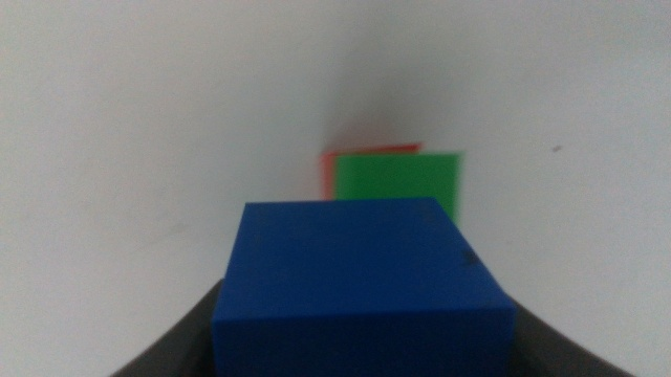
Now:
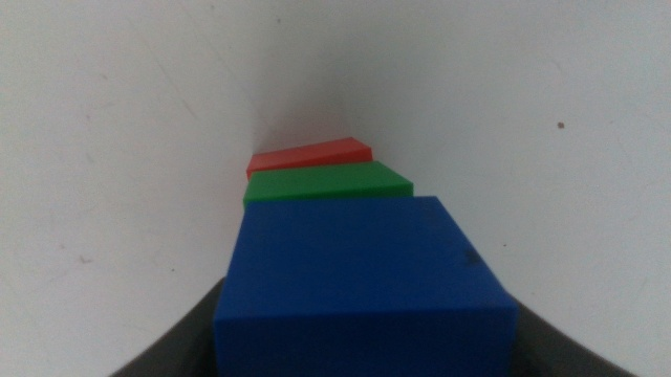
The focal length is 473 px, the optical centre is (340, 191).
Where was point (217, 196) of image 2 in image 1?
[290, 184]
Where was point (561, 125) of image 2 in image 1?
[556, 149]
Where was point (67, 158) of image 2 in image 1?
[181, 146]
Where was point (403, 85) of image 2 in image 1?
[438, 109]
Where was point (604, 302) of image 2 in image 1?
[590, 296]
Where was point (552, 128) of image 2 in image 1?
[549, 150]
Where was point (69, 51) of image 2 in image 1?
[195, 67]
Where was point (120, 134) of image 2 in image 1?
[223, 131]
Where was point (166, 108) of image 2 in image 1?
[260, 114]
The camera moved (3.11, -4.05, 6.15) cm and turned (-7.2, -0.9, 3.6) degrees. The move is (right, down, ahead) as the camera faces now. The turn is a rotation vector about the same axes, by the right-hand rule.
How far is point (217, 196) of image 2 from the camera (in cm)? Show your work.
Match in image 1: (290, 184)
Lens distortion: small
Corrected for the turn = (290, 184) rotated by (7.2, 0.9, -3.6) degrees = (295, 127)
Shift in x = 295 − 217 = 78 px
Pixels from centre = 295 − 340 = -45 px
Depth = (focal length × move right − pixels from centre × move ahead) ÷ shift = (473 × 3.11 − (-45) × 6.15) ÷ 78 = (1471.03 − (-276.75)) ÷ 78 = 1747.78 ÷ 78 = 22.4 cm
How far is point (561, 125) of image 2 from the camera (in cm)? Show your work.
Match in image 1: (556, 149)
Lens distortion: small
Corrected for the turn = (556, 149) rotated by (7.2, 0.9, -3.6) degrees = (565, 73)
Shift in y = 73 − 125 = -52 px
Pixels from centre = 73 − 191 = -118 px
Depth = (focal length × move down − pixels from centre × move ahead) ÷ shift = (473 × (-4.05) − (-118) × 6.15) ÷ (-52) = (-1915.65 − (-725.7)) ÷ (-52) = -1189.95 ÷ (-52) = 22.9 cm
